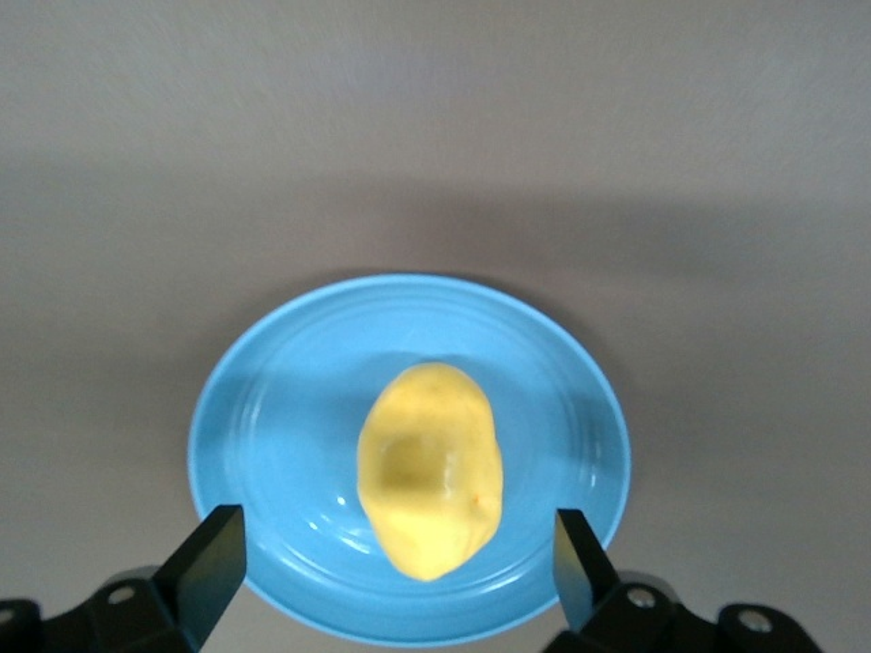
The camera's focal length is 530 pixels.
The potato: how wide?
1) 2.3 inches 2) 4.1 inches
1)
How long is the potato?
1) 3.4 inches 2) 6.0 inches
1)
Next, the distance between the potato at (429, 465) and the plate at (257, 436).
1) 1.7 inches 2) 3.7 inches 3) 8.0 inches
2)
